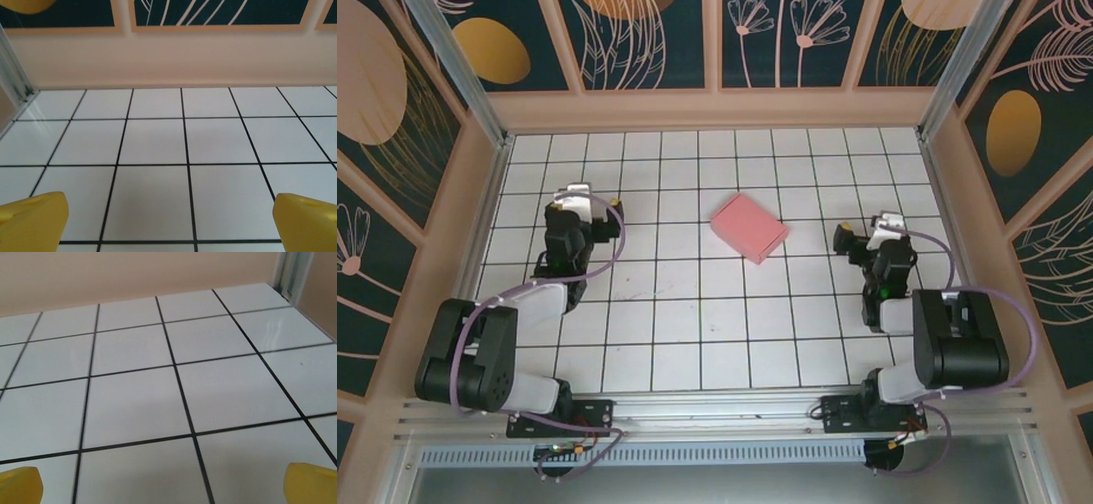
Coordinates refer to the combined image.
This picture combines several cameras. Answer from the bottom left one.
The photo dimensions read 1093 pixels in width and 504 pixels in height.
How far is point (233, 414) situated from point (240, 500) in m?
0.08

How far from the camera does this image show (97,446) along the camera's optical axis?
0.698 feet

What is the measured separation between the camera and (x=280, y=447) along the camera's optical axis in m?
0.20

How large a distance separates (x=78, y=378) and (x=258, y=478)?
0.691ft

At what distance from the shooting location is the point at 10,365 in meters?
0.31

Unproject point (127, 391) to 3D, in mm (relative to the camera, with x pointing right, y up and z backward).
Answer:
(-44, -14, -263)

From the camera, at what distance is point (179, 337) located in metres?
0.34

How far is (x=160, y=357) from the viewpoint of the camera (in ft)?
1.00

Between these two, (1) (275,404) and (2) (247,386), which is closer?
(1) (275,404)

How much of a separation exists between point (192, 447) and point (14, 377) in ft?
0.76

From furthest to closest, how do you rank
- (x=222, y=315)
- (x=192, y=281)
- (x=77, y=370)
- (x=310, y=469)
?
1. (x=192, y=281)
2. (x=222, y=315)
3. (x=77, y=370)
4. (x=310, y=469)

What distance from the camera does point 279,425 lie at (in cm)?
22.0

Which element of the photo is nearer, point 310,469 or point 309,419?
point 310,469

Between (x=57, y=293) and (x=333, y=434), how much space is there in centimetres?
45.2

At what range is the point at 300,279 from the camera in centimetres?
44.8

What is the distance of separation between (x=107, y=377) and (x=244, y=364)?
15.6 centimetres

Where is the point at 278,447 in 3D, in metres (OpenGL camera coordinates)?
(0.090, -0.057, -0.204)

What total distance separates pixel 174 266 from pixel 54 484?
39.1 centimetres

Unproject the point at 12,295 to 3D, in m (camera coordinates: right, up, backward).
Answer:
(-0.277, 0.147, -0.429)

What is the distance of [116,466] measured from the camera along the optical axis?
0.648 feet

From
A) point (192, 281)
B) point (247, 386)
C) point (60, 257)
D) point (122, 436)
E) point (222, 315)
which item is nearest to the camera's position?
point (122, 436)

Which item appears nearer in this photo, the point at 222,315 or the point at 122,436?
the point at 122,436

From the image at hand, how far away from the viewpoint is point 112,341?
1.109 feet
